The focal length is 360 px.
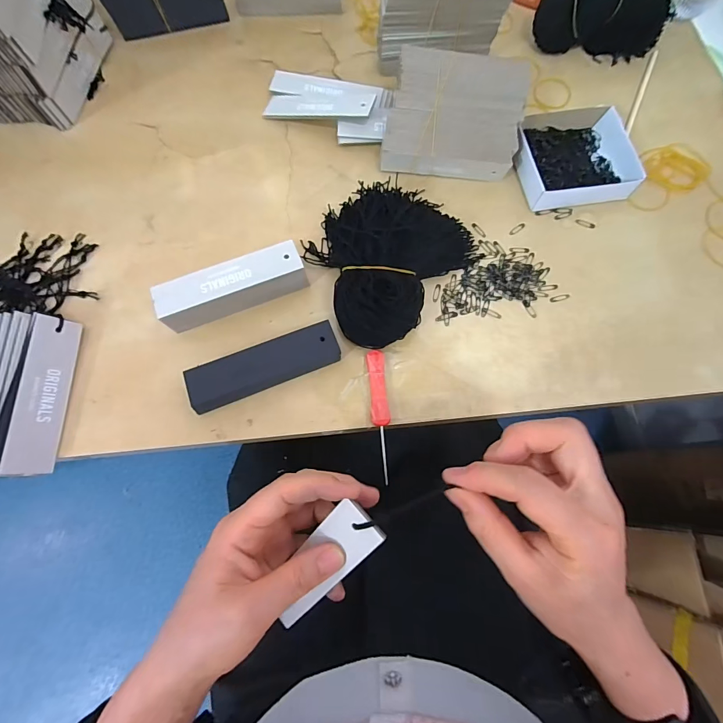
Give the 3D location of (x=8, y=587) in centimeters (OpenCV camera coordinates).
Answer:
(-91.2, 58.5, 93.5)

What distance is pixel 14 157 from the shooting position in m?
0.385

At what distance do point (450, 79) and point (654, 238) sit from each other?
259 millimetres

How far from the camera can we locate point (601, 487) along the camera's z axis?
19.2cm

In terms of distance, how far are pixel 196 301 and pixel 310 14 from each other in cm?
42.4

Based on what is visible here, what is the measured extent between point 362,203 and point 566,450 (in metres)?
0.270

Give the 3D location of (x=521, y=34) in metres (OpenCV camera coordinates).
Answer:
(0.200, -0.411, 0.454)

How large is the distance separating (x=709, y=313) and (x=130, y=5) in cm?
70.1

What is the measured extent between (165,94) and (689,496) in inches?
45.07

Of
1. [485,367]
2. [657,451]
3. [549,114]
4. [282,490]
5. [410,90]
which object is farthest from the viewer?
[657,451]

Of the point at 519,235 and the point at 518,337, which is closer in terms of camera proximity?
the point at 518,337

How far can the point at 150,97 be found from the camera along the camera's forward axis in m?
0.413

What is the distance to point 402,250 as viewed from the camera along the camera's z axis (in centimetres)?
32.1

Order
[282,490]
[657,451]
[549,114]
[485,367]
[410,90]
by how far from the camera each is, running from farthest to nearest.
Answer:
[657,451] > [549,114] > [410,90] > [485,367] > [282,490]

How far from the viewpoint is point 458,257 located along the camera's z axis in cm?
35.0

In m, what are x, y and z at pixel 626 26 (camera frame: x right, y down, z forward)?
(0.306, -0.387, 0.418)

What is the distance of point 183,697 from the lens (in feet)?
0.676

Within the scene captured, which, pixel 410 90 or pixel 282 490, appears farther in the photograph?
pixel 410 90

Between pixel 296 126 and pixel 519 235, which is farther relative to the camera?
pixel 296 126

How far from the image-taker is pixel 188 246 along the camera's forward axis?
360 mm

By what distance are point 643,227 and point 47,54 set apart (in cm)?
61.2

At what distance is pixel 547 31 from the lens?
0.435 metres

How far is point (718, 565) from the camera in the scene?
23.01 inches
